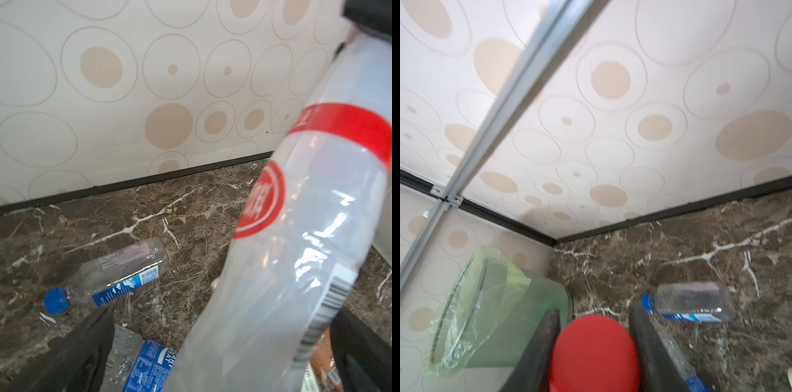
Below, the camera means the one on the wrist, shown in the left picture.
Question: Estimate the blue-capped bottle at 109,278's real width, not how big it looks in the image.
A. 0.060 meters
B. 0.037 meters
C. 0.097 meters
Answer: A

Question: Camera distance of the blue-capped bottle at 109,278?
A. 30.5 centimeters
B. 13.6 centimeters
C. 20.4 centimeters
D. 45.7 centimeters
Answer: A

